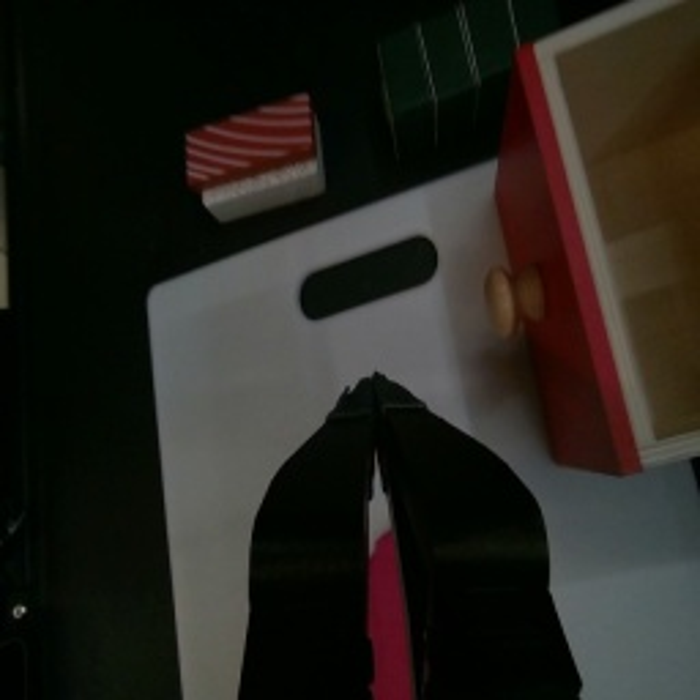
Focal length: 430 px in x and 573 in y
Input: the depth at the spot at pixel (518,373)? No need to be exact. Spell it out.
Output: two hundred thirty-two millimetres
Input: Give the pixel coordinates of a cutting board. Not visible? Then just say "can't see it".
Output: (236,411)
